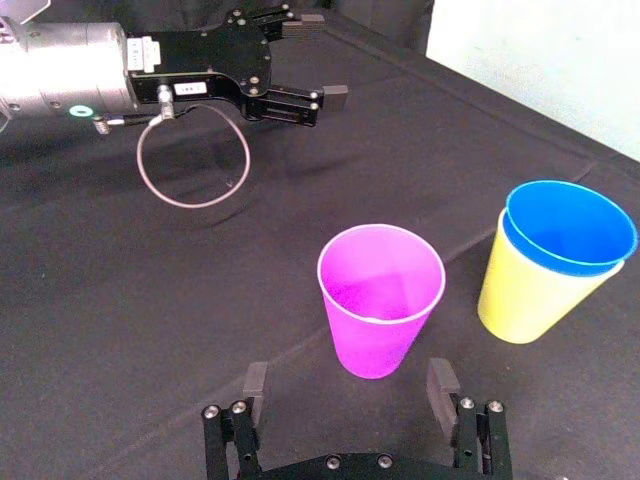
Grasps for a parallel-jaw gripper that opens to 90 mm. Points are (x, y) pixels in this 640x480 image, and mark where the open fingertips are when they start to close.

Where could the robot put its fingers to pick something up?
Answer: [[300, 290], [454, 316]]

